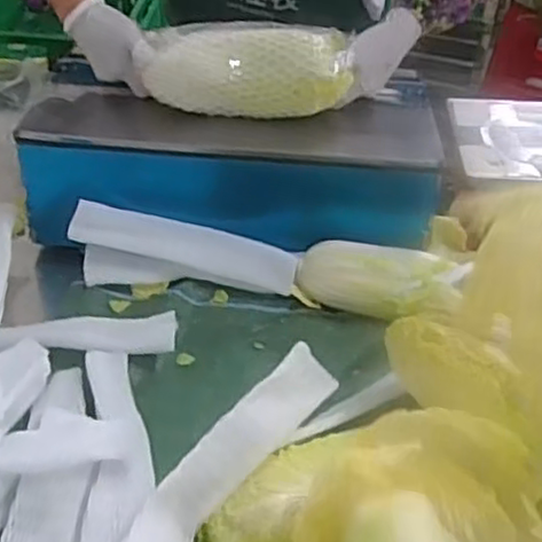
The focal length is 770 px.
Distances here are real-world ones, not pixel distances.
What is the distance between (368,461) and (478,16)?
96.45 inches

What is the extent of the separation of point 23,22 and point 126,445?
1.348m

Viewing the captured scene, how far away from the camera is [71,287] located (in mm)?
883

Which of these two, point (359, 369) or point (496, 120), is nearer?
point (359, 369)

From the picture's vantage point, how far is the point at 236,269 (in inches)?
35.13

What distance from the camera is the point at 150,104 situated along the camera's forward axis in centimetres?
91.5

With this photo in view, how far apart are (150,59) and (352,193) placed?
27.6 cm

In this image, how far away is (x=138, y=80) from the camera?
89.0 cm

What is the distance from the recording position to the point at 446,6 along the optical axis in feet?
2.970

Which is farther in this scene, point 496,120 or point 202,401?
point 496,120

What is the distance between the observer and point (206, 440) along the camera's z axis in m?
0.645

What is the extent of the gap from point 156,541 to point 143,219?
402mm

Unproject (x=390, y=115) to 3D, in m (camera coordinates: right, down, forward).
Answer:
(0.150, -0.196, 0.954)

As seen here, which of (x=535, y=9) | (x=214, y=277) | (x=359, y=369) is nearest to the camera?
(x=359, y=369)

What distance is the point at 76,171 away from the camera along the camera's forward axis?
2.809ft

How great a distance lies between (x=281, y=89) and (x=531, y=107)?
41.2 cm

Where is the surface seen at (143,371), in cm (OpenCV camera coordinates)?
(-13.1, 10.4, 79.8)

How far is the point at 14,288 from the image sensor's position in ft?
3.063

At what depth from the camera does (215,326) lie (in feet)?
2.819

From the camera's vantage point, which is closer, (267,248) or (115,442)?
(115,442)

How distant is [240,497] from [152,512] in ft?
0.244

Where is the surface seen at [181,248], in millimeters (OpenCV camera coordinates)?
(-104, -27, 896)

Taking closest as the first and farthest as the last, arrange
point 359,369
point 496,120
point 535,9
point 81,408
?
point 81,408, point 359,369, point 496,120, point 535,9
